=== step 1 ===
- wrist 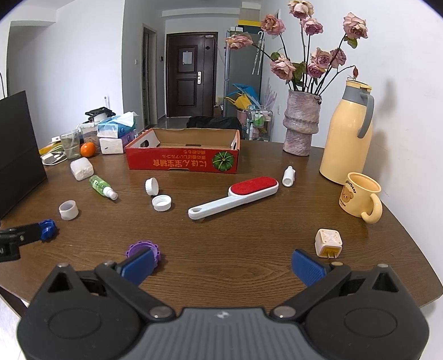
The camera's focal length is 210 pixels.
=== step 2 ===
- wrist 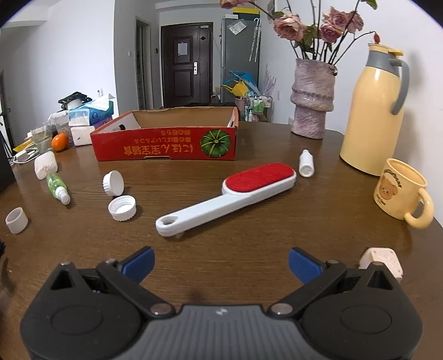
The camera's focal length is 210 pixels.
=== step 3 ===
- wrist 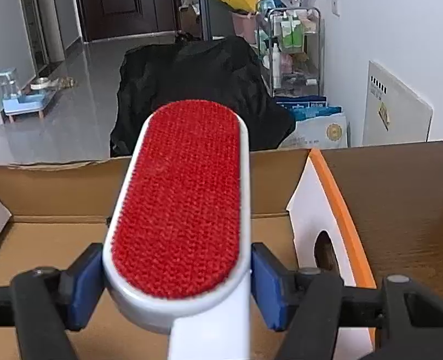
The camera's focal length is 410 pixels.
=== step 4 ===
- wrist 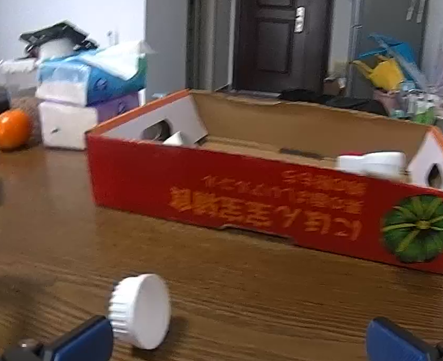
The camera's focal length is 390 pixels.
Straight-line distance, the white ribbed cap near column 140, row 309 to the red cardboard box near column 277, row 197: 143 mm.
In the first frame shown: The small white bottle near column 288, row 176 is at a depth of 541 mm.
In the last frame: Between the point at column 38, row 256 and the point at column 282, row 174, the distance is 201 mm.
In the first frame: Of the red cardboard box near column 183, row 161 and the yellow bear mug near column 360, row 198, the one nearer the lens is the yellow bear mug.
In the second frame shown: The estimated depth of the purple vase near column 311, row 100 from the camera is 495 mm.
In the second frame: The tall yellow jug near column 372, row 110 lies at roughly 328 mm from the camera.
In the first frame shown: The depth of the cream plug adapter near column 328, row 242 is 310 mm.
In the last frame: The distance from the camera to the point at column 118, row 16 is 2678 mm.
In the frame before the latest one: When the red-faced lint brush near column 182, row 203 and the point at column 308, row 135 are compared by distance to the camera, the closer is the red-faced lint brush near column 182, row 203.
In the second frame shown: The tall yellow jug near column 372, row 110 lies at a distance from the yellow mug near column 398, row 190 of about 198 mm.
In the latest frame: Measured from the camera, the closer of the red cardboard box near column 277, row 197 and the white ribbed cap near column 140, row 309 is the white ribbed cap.
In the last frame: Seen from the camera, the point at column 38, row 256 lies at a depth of 287 mm.
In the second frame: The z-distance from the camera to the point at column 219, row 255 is 222 mm.
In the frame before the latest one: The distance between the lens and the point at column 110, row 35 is 4349 mm.
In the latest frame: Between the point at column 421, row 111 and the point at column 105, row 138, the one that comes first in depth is the point at column 105, row 138.
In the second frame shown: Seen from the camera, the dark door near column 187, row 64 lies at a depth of 3906 mm.
